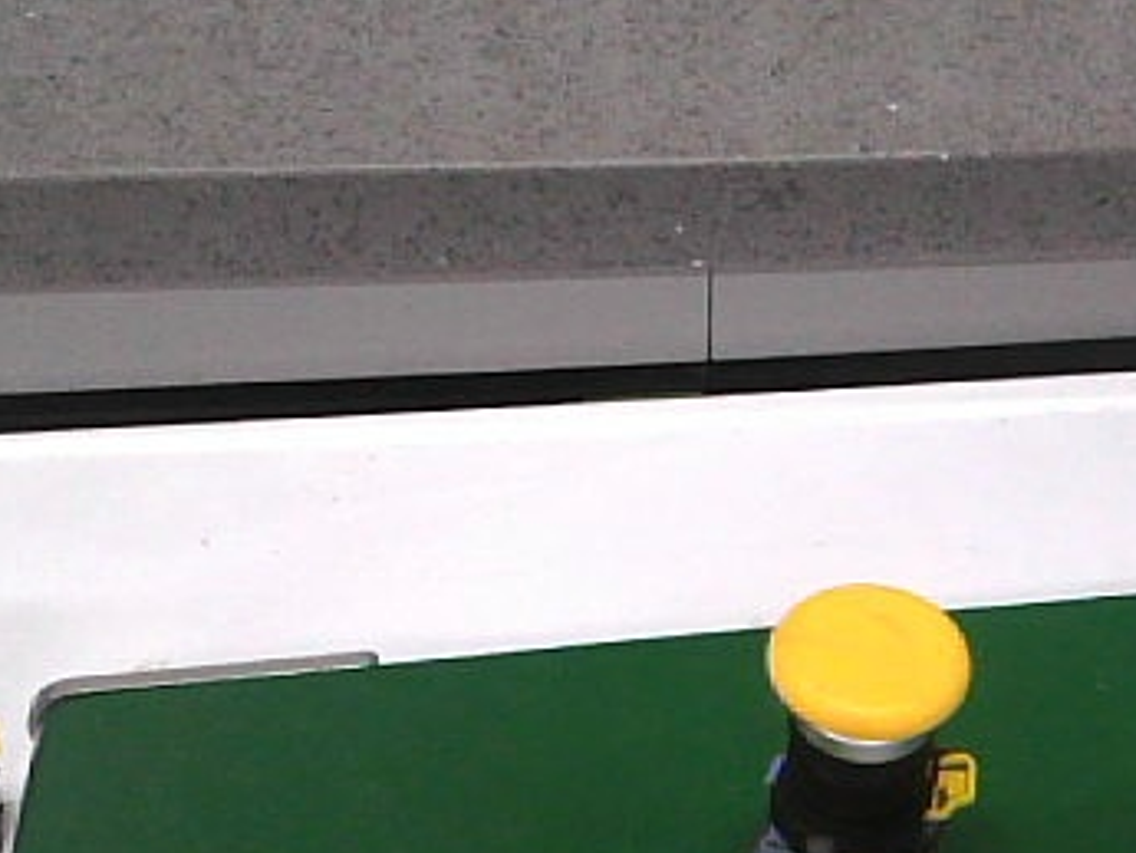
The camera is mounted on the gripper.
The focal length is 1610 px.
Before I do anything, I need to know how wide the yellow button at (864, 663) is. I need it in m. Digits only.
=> 0.038
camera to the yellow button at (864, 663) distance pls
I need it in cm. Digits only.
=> 30.4
